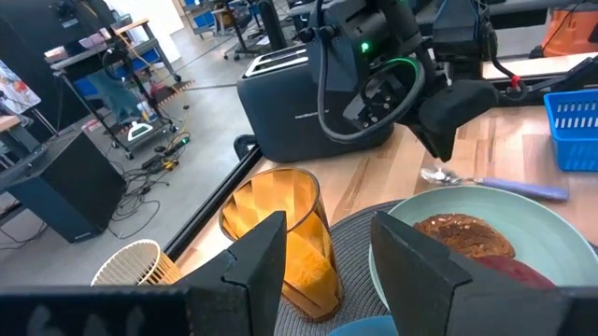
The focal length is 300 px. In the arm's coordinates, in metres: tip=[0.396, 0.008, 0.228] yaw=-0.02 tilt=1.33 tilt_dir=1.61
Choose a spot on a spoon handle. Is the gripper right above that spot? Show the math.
Spoon handle: at (533, 190)
Going straight down, the gripper lands: below the picture
Gap right in the picture: about 0.219 m
Gap up in the picture: about 0.203 m
Picture right, in the arm's axes = (cos(yaw), sin(yaw)) = (cos(-0.02), sin(-0.02)) = (1.000, -0.020)
Picture up, in the arm's axes = (-sin(yaw), cos(yaw)) = (0.020, 1.000)
Move = gap right * picture right + gap up * picture up = 0.219 * (1.000, -0.020) + 0.203 * (0.020, 1.000) = (0.223, 0.199) m
Target = tip + move = (0.396, 0.008) + (0.223, 0.199) = (0.619, 0.207) m
Distance to move = sqrt(0.223^2 + 0.199^2) = 0.299 m
Lined up (within 0.02 m)? 0.299 >= 0.02, so no
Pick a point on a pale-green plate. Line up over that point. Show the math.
Pale-green plate: at (553, 248)
Going straight down, the gripper lands: below the picture
Gap right in the picture: about 0.184 m
Gap up in the picture: about 0.115 m
Picture right, in the arm's axes = (cos(yaw), sin(yaw)) = (cos(-0.02), sin(-0.02)) = (1.000, -0.020)
Picture up, in the arm's axes = (-sin(yaw), cos(yaw)) = (0.020, 1.000)
Move = gap right * picture right + gap up * picture up = 0.184 * (1.000, -0.020) + 0.115 * (0.020, 1.000) = (0.186, 0.111) m
Target = tip + move = (0.396, 0.008) + (0.186, 0.111) = (0.582, 0.119) m
Distance to move = sqrt(0.186^2 + 0.111^2) = 0.217 m
Lined up before moving (within 0.02 m)? 0.217 >= 0.02, so no
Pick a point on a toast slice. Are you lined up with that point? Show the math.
Toast slice: at (460, 230)
Going straight down, the gripper lands: below the picture
Gap right in the picture: about 0.114 m
Gap up in the picture: about 0.154 m
Picture right, in the arm's axes = (cos(yaw), sin(yaw)) = (cos(-0.02), sin(-0.02)) = (1.000, -0.020)
Picture up, in the arm's axes = (-sin(yaw), cos(yaw)) = (0.020, 1.000)
Move = gap right * picture right + gap up * picture up = 0.114 * (1.000, -0.020) + 0.154 * (0.020, 1.000) = (0.117, 0.152) m
Target = tip + move = (0.396, 0.008) + (0.117, 0.152) = (0.513, 0.160) m
Distance to move = sqrt(0.117^2 + 0.152^2) = 0.192 m
Lined up (within 0.02 m)? 0.192 >= 0.02, so no
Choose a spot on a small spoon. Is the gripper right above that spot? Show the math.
Small spoon: at (443, 176)
Going straight down, the gripper lands: below the picture
Gap right in the picture: about 0.139 m
Gap up in the picture: about 0.270 m
Picture right, in the arm's axes = (cos(yaw), sin(yaw)) = (cos(-0.02), sin(-0.02)) = (1.000, -0.020)
Picture up, in the arm's axes = (-sin(yaw), cos(yaw)) = (0.020, 1.000)
Move = gap right * picture right + gap up * picture up = 0.139 * (1.000, -0.020) + 0.270 * (0.020, 1.000) = (0.144, 0.267) m
Target = tip + move = (0.396, 0.008) + (0.144, 0.267) = (0.540, 0.275) m
Distance to move = sqrt(0.144^2 + 0.267^2) = 0.303 m
Lined up (within 0.02 m)? 0.303 >= 0.02, so no
